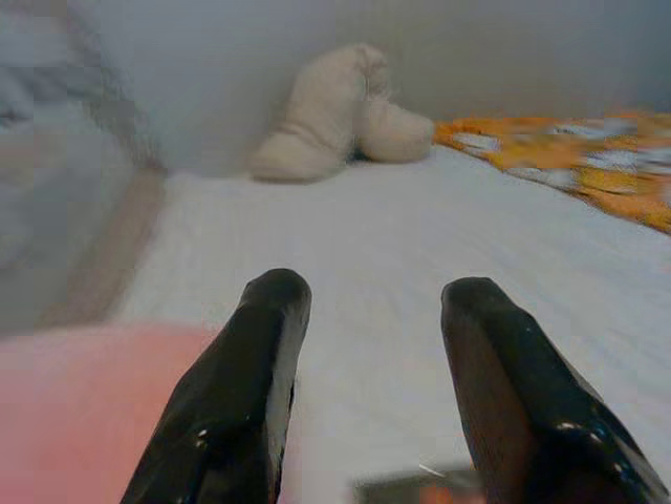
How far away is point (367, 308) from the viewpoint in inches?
20.54

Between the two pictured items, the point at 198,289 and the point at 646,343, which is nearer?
the point at 646,343

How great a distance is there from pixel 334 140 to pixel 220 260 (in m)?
0.492

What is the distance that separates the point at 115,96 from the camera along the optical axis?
938mm

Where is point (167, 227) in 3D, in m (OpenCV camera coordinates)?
(-0.315, -0.051, 0.791)

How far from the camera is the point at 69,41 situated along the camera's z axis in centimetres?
80.5

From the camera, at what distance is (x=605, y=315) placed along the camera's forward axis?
1.568ft

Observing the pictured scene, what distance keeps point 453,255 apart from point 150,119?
82.8 cm

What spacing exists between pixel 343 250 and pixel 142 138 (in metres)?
0.666

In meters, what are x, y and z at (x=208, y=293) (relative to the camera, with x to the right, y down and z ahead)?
(-0.172, 0.052, 0.570)

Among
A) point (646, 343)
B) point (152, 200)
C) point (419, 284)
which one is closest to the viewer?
point (646, 343)

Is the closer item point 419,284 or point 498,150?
point 419,284

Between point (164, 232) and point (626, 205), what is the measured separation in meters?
0.805

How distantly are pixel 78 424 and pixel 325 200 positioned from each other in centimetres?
67.7

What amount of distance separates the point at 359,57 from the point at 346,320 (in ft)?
2.443

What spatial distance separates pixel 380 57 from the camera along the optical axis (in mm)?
1028

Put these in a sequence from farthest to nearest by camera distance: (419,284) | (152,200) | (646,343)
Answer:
(152,200), (419,284), (646,343)

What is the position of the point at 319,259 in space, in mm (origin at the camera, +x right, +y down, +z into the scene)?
(-27, 8, 640)

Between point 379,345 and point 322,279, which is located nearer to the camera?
point 379,345

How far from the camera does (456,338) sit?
96 millimetres

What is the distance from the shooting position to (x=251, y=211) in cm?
83.2

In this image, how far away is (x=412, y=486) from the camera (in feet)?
1.006

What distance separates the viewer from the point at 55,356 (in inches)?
10.59
